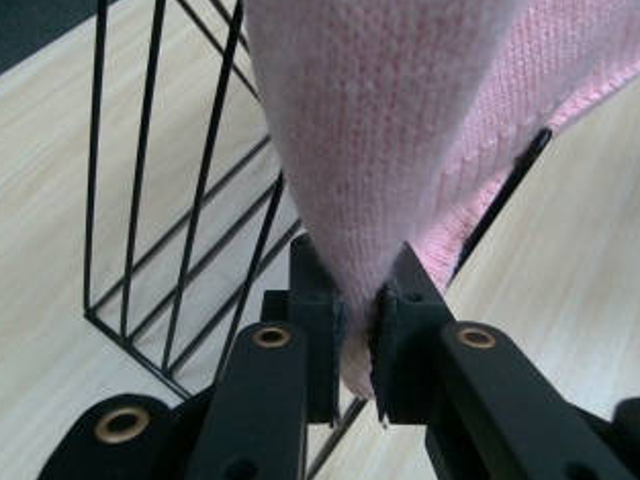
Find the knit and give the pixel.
<375, 148>
